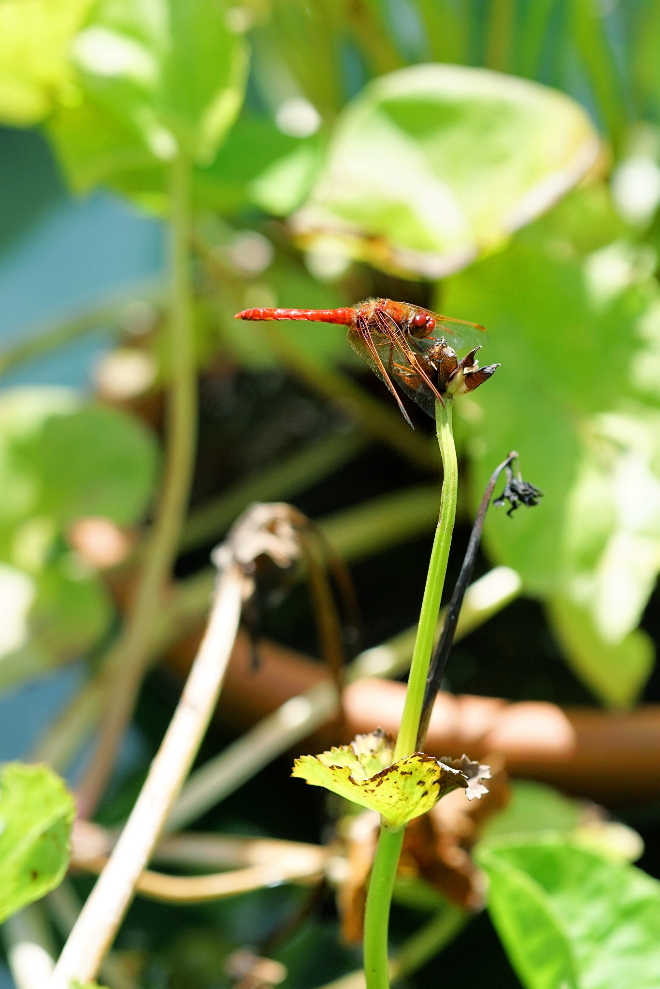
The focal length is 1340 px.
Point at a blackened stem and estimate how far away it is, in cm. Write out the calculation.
Pixel: (454, 607)
Opposite edges: (416, 750), (513, 450)
Span in the image = √((513 − 416)² + (750 − 450)²) = 315 px
Real span ≈ 5.0 cm
Distance from the camera = focal length × real span / span in the image = 1340 × 5.0 / 315 = 21.3 cm
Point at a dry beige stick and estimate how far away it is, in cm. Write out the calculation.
Pixel: (236, 879)
Opposite edges: (77, 863), (326, 861)
Span in the image = √((326 − 77)² + (863 − 861)²) = 249 px
Real span ≈ 6.1 cm
Distance from the camera = focal length × real span / span in the image = 1340 × 6.1 / 249 = 32.8 cm
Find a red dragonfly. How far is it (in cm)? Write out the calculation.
Pixel: (393, 342)
Opposite edges: (238, 313), (478, 346)
Span in the image = √((478 − 238)² + (346 − 313)²) = 242 px
Real span ≈ 3.9 cm
Distance from the camera = focal length × real span / span in the image = 1340 × 3.9 / 242 = 21.6 cm
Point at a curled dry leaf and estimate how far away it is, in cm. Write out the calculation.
Pixel: (383, 776)
Opposite edges: (294, 765), (484, 790)
Span in the image = √((484 − 294)² + (790 − 765)²) = 192 px
Real span ≈ 3.0 cm
Distance from the camera = focal length × real span / span in the image = 1340 × 3.0 / 192 = 20.9 cm
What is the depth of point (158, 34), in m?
0.381
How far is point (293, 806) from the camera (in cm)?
40.3
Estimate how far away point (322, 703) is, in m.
0.368
